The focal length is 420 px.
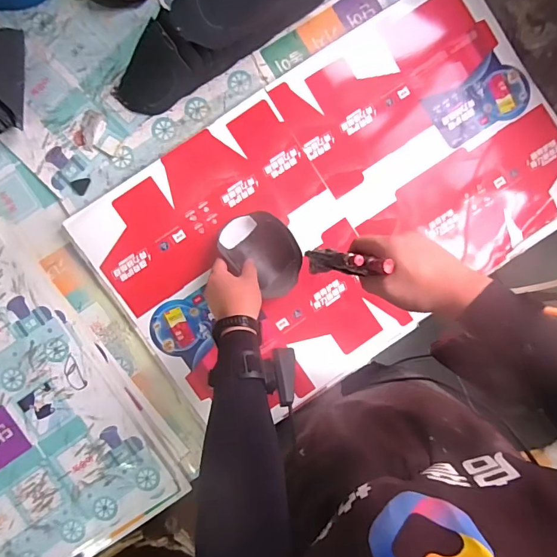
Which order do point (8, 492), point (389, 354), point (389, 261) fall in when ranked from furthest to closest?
point (389, 354) → point (8, 492) → point (389, 261)

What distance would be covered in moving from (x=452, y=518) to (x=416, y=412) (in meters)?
0.230

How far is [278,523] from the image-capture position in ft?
1.368

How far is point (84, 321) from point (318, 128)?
510 mm

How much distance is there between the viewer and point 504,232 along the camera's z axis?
2.444 ft

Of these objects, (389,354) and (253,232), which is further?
(389,354)

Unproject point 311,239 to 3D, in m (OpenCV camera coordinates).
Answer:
(0.053, -0.064, 0.708)

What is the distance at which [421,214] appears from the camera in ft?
2.406

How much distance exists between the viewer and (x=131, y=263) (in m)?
0.683

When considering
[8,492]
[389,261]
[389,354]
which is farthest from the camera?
[389,354]

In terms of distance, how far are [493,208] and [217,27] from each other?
20.99 inches

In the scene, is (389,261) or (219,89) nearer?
(389,261)

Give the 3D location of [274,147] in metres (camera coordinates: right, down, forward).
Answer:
(-0.010, -0.219, 0.713)

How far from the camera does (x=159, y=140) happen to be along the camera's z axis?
27.82 inches

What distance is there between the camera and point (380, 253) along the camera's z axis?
1.487ft

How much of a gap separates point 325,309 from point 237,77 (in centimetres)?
42.1

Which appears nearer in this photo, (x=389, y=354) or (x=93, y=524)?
(x=93, y=524)

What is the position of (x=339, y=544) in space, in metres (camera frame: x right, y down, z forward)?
(0.045, 0.202, 0.313)

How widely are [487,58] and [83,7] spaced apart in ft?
2.303

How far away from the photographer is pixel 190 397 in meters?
0.686

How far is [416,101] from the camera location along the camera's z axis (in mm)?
747

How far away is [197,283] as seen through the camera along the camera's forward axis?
2.280ft

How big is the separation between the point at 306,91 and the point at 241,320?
1.365 feet
